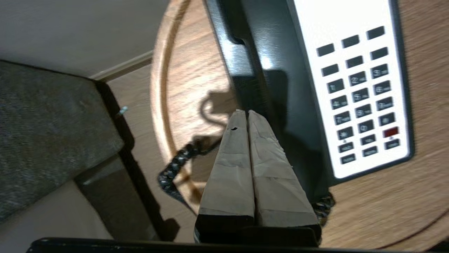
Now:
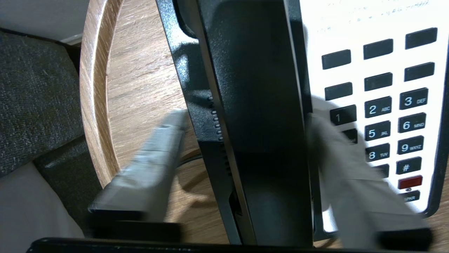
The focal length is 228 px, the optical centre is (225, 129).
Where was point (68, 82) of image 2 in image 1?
[98, 111]
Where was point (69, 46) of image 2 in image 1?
[97, 81]
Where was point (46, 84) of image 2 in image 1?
[83, 113]
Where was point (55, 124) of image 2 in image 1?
[91, 146]
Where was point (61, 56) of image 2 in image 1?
[92, 89]
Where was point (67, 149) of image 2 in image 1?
[99, 169]
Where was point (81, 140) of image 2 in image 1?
[110, 160]
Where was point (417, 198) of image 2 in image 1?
[398, 144]
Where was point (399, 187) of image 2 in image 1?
[384, 136]
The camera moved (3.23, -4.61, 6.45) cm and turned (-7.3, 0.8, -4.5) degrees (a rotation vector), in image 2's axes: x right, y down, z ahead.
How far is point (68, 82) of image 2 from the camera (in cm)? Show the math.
Same point in image 1: (98, 111)
Lens distortion: small
With the camera's turn undone = (98, 111) rotated by (7.3, -0.8, 4.5) degrees = (94, 71)
Disparity in x = 94 - 68 = 26 px
Pixels from centre = 94 - 225 = -131 px
Depth = (focal length * move right - pixels from centre * move ahead) / disparity = (228 * 3.23 - (-131) * 6.45) / 26 = (736.44 - (-844.95)) / 26 = 1581.39 / 26 = 60.8 cm
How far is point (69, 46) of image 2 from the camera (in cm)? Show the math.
Same point in image 1: (97, 81)
Lens distortion: small
With the camera's turn undone = (97, 81) rotated by (7.3, -0.8, 4.5) degrees = (93, 38)
Disparity in x = 93 - 69 = 24 px
Pixels from centre = 93 - 225 = -132 px
Depth = (focal length * move right - pixels from centre * move ahead) / disparity = (228 * 3.23 - (-132) * 6.45) / 24 = (736.44 - (-851.4)) / 24 = 1587.84 / 24 = 66.2 cm
